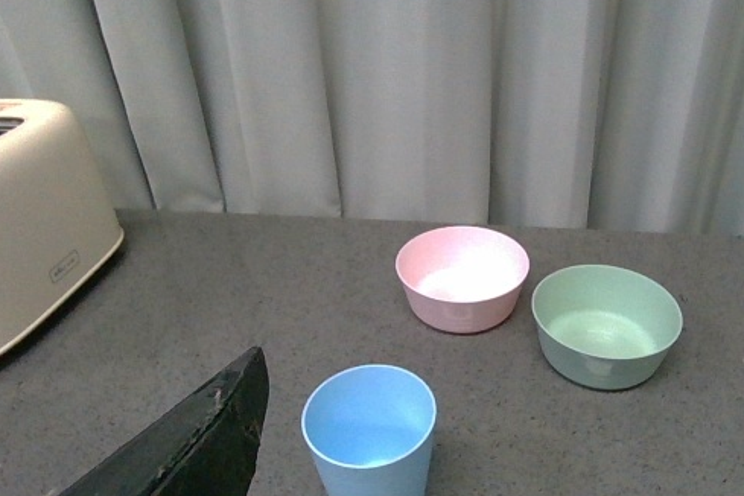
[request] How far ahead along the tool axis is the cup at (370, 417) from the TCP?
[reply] 205 mm
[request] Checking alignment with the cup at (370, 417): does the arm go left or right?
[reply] Left
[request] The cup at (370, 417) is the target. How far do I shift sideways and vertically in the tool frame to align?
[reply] Left by 64 mm; down by 237 mm
